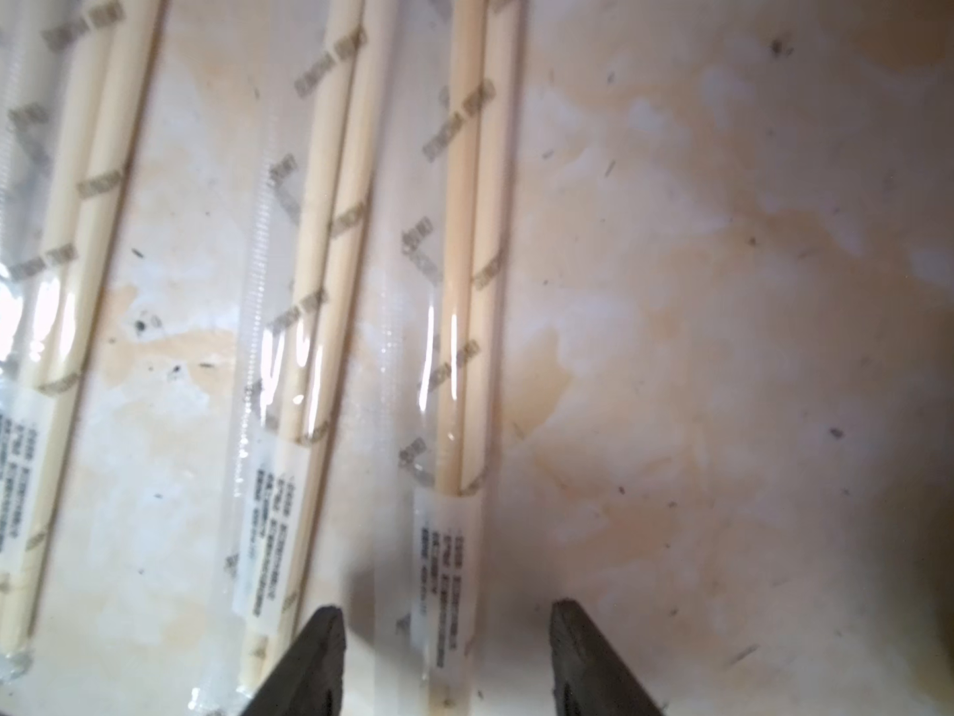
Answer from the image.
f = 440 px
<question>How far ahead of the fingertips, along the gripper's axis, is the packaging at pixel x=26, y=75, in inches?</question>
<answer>1 inch.</answer>
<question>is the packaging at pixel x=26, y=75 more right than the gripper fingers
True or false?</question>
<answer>False.</answer>
